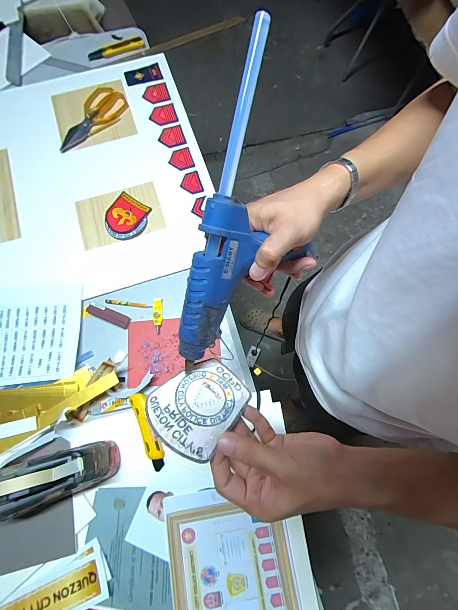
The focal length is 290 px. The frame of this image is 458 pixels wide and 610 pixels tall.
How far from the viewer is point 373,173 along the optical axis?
12.25 inches

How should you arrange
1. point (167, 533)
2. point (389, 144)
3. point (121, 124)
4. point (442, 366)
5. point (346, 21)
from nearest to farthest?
1. point (442, 366)
2. point (389, 144)
3. point (167, 533)
4. point (121, 124)
5. point (346, 21)

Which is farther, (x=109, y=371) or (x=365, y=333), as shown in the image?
(x=109, y=371)

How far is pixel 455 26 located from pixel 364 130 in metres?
1.710

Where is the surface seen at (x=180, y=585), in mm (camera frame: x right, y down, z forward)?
(-83, 482, 505)

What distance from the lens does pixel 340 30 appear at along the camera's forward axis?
1.858 meters

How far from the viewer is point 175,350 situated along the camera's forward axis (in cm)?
63.0

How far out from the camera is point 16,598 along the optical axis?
50.1cm

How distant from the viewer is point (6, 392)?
579 mm

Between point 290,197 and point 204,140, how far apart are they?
1.629m

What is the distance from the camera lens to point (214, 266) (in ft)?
0.818

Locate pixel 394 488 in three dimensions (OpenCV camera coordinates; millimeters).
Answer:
(139, 154, 247)

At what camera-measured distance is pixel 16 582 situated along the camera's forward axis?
50.6 cm

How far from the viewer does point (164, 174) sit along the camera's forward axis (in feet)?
2.451

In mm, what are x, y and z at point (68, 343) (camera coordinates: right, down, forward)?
(-341, 82, 625)

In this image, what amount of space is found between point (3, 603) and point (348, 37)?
2834mm

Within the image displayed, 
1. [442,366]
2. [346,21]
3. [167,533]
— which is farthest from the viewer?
[346,21]

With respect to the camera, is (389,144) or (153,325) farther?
(153,325)

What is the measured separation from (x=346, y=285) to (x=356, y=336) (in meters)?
0.076

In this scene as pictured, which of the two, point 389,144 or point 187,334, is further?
point 389,144

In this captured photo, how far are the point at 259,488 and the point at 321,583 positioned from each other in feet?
4.002

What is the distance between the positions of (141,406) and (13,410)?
24.1 centimetres

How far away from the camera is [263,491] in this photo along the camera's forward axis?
0.261 metres
